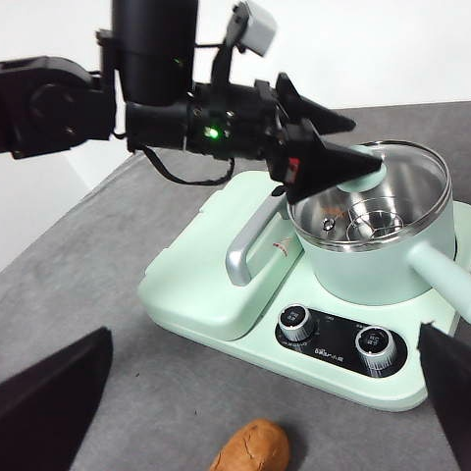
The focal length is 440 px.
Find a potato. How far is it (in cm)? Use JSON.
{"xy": [252, 446], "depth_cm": 38.7}
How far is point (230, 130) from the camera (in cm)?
34.9
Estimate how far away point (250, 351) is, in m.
0.454
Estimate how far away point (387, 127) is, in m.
0.774
